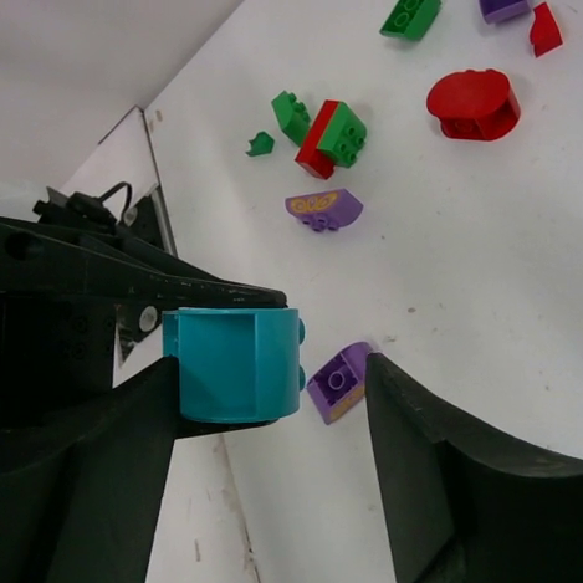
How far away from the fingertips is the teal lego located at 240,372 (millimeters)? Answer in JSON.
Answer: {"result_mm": 14}
